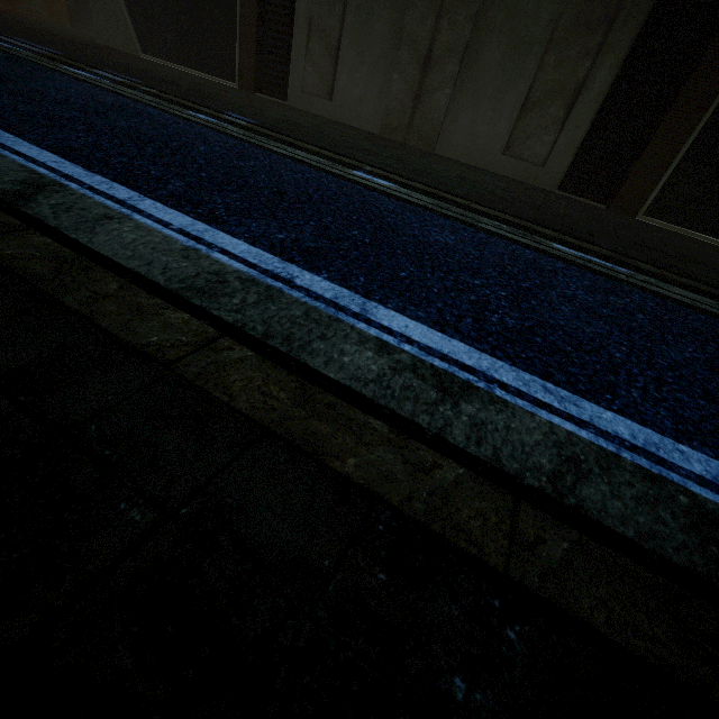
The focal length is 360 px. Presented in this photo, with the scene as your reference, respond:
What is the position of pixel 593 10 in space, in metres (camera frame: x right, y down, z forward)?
(4.48, -6.67, 6.87)

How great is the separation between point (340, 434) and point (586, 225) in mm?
6272

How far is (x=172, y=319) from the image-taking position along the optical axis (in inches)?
58.4

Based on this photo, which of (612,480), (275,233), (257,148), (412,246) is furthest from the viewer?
(257,148)

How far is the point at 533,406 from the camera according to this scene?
163 centimetres

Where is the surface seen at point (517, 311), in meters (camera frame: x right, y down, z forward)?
(1.07, -0.32, 2.44)

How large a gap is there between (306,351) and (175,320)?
21.5 inches

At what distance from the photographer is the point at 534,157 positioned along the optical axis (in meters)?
8.30

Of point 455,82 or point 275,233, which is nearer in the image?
point 275,233

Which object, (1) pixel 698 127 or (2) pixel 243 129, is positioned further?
(1) pixel 698 127

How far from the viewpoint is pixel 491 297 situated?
8.33 ft

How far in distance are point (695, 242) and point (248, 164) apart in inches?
338

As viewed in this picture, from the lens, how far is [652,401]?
1.91 meters

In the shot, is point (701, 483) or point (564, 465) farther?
point (701, 483)

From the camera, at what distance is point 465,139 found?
8797 millimetres

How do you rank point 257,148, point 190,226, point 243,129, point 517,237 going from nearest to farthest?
1. point 190,226
2. point 517,237
3. point 257,148
4. point 243,129

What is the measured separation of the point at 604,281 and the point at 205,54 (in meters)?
13.3

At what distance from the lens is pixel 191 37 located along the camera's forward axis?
10852 mm

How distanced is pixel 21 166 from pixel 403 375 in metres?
2.97

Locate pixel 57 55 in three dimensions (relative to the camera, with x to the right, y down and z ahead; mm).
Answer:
(-6185, -6231, 7371)

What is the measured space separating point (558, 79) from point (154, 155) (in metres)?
8.36

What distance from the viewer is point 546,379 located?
1838mm

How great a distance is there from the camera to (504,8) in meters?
7.45
